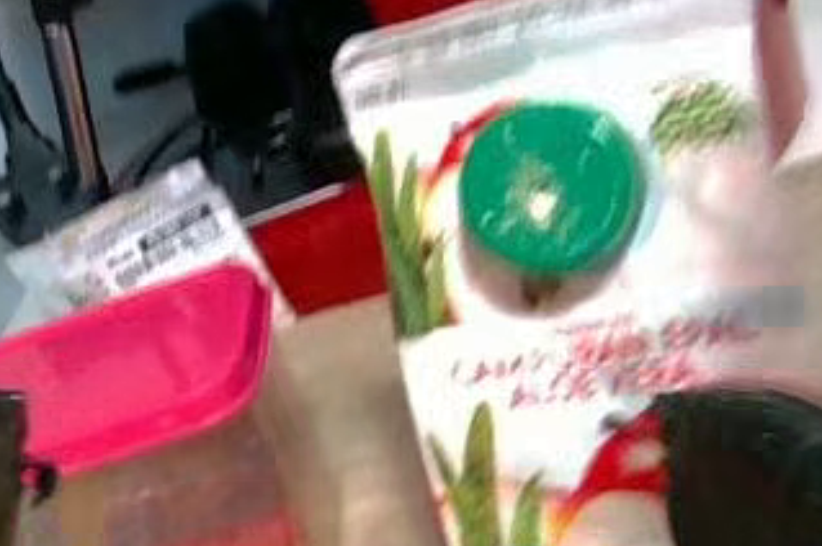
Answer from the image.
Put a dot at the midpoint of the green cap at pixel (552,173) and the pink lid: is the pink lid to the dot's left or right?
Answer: left
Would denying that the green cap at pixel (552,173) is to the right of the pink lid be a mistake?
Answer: yes
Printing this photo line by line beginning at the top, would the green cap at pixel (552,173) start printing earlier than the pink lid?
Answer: yes
